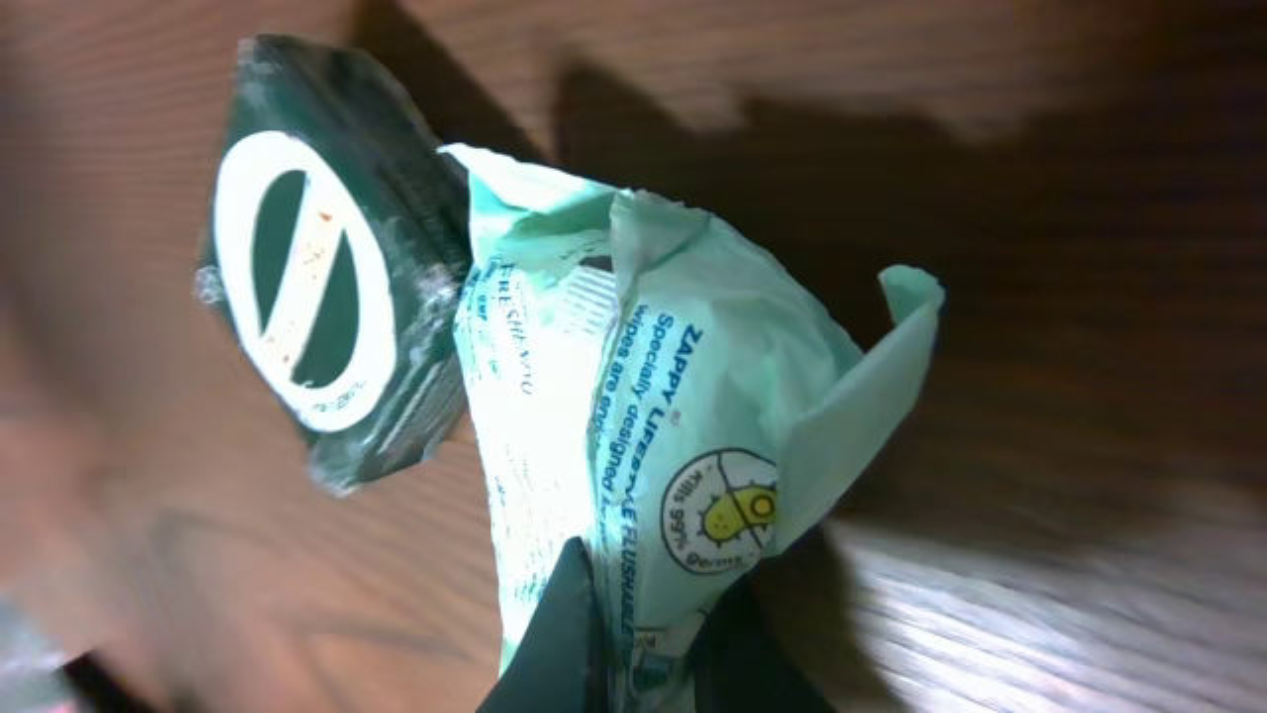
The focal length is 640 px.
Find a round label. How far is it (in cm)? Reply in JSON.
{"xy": [719, 511], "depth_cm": 6.7}
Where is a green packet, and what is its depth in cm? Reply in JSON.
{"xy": [337, 254], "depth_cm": 10.8}
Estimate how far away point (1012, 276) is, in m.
0.07
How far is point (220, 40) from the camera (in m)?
0.15
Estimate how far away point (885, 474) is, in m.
0.09
